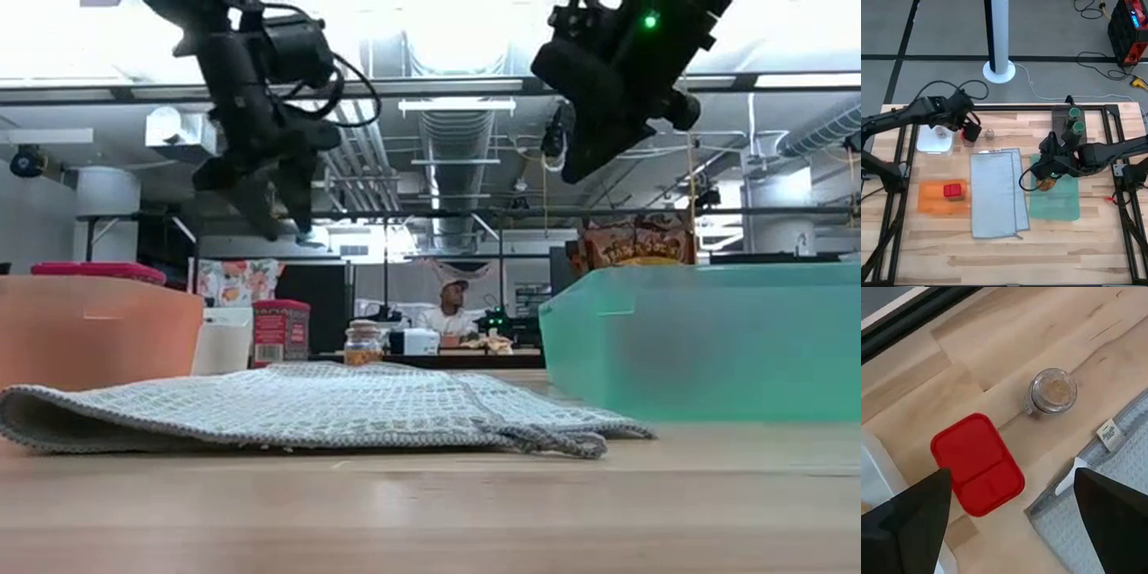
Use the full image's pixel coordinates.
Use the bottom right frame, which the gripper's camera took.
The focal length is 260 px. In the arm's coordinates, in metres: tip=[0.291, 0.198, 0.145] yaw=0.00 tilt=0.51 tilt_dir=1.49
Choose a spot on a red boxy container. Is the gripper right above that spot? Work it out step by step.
Red boxy container: pixel (976, 462)
Going straight down, the gripper lands at: (1001, 476)
Offset right in the picture: about -0.018 m
Offset up in the picture: about 0.010 m
Picture right, in the arm's axes = (cos(yaw), sin(yaw)) = (cos(0.00), sin(0.00)) = (1.000, 0.000)
Picture up, in the arm's axes = (-sin(yaw), cos(yaw)) = (0.000, 1.000)
Move = offset right * picture right + offset up * picture up = -0.018 * (1.000, 0.000) + 0.010 * (0.000, 1.000) = (-0.018, 0.010) m
Target = tip + move = (0.291, 0.198) + (-0.018, 0.010) = (0.273, 0.208) m
Length of the move = sqrt((-0.018)^2 + 0.010^2) = 0.021 m
Lined up (within 0.02 m)? 0.021 >= 0.02, so no
